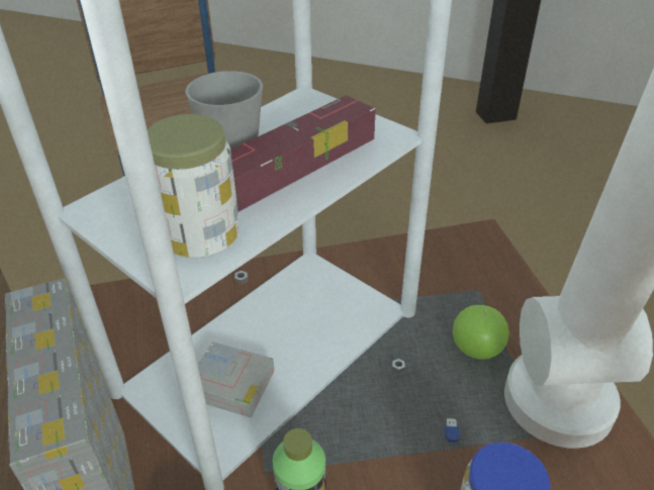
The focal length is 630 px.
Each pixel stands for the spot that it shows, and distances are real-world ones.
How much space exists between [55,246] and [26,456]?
0.844 ft

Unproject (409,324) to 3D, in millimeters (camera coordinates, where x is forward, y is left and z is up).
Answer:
(934, -121, -117)

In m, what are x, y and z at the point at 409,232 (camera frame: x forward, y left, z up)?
(0.846, -0.110, 0.016)

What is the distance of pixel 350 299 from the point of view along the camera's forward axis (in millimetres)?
965

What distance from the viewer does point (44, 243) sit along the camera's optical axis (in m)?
2.282

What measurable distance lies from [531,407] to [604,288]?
0.218 metres

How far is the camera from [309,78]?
844mm

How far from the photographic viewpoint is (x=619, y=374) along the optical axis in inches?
28.03

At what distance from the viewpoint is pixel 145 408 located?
817 millimetres

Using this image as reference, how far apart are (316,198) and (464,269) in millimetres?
441

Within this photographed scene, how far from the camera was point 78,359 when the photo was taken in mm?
549

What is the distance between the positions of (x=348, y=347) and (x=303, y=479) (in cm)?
26.1

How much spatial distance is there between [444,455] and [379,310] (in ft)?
0.794

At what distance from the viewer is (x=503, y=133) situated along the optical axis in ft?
9.307

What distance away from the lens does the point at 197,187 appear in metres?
0.534

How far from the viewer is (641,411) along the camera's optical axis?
5.683ft

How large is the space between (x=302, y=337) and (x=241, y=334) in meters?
0.090

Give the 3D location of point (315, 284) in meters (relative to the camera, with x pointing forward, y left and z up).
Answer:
(0.991, 0.018, -0.062)
